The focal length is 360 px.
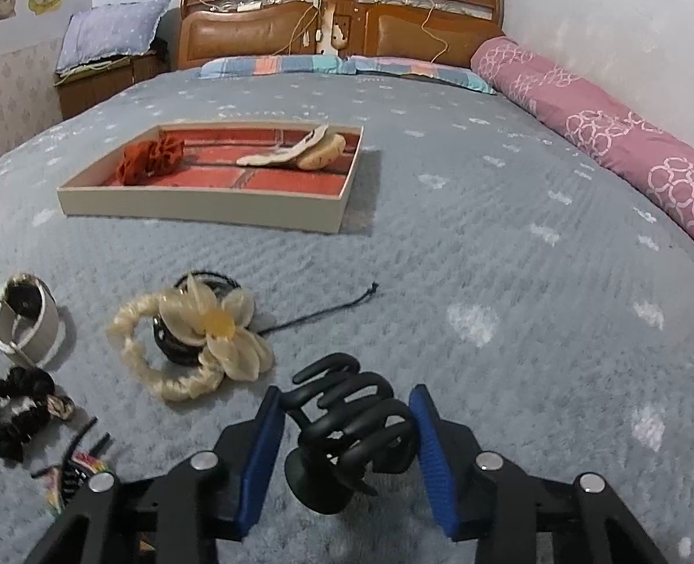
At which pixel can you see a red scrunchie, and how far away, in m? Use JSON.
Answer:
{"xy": [149, 160], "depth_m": 0.369}

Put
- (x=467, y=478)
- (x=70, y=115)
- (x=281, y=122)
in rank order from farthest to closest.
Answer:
1. (x=70, y=115)
2. (x=281, y=122)
3. (x=467, y=478)

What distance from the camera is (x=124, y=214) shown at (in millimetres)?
308

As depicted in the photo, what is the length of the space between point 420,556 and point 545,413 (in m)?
0.103

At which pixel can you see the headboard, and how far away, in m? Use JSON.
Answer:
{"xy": [338, 23], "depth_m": 1.493}

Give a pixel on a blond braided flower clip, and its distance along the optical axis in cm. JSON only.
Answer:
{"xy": [205, 337], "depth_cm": 17.4}

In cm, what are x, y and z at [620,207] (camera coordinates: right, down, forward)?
(41.8, -12.1, 42.4)

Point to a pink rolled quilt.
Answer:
[664, 168]

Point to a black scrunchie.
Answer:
[15,413]

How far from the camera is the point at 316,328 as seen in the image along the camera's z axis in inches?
8.39

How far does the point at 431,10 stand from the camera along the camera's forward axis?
1.463 meters

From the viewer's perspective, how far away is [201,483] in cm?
6.4

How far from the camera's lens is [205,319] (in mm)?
176

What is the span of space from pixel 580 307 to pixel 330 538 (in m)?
0.238

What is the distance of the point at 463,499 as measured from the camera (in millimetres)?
63

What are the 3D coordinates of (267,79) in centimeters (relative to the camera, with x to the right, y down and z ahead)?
(-28.2, -73.4, 112.5)

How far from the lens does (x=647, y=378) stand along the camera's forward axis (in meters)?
0.176

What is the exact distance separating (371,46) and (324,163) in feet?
5.200

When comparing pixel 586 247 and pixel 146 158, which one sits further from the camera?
pixel 146 158

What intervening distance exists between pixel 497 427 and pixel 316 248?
0.609 feet

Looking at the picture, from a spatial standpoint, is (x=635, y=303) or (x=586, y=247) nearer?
(x=635, y=303)

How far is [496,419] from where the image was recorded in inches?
6.38

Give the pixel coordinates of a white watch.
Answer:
(27,322)
